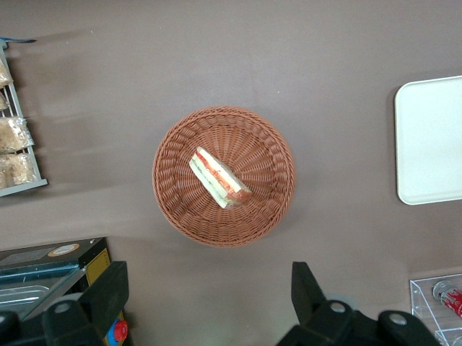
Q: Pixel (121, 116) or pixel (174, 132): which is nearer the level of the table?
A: Pixel (121, 116) is lower.
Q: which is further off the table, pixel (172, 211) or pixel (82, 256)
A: Pixel (82, 256) is higher.
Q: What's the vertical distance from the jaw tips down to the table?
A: The drop is 46.7 cm.
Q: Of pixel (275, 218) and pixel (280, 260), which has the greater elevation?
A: It's pixel (275, 218).
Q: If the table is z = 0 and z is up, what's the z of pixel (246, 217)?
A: Its height is 1.6 cm.
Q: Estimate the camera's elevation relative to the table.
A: The camera is at 61.9 cm.
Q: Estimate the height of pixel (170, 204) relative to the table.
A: Its height is 3.8 cm.
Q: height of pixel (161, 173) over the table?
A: It's 4.6 cm up.
